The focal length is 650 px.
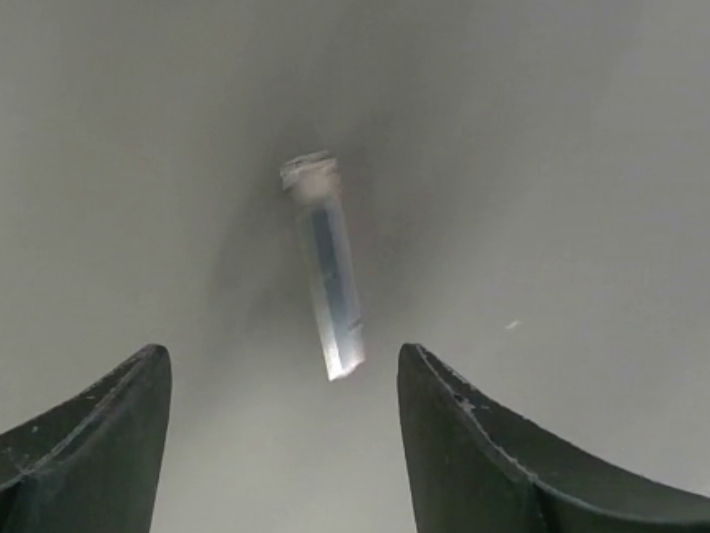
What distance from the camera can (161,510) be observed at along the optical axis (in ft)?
0.629

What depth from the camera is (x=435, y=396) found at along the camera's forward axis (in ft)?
0.376

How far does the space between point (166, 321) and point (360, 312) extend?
0.053 metres

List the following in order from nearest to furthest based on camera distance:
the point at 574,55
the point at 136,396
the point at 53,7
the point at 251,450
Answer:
the point at 136,396, the point at 53,7, the point at 574,55, the point at 251,450

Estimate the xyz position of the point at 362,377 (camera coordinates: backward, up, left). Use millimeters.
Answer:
(-187, -32, -2)

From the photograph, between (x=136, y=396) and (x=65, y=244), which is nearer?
(x=136, y=396)

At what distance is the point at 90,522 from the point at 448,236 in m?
0.118

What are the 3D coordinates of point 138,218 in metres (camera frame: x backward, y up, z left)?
(-0.164, 0.012, 0.056)

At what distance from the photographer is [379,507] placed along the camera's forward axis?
20.1 centimetres

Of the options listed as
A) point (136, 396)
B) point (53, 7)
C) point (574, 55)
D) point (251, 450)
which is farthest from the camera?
point (251, 450)

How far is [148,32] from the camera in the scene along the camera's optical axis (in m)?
0.151

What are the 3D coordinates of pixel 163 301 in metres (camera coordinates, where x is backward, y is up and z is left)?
(-0.172, -0.009, 0.052)

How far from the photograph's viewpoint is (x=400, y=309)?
0.596 ft

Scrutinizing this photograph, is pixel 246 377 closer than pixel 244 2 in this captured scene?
No

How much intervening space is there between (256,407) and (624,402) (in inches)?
4.32

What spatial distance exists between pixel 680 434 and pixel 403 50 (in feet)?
0.473

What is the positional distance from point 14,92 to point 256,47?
6.0 centimetres

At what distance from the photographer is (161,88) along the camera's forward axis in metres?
0.155

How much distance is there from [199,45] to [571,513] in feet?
0.427

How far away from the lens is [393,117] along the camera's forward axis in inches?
6.50

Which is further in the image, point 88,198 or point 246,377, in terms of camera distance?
point 246,377

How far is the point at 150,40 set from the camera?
15.1cm

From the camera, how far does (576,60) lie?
167mm
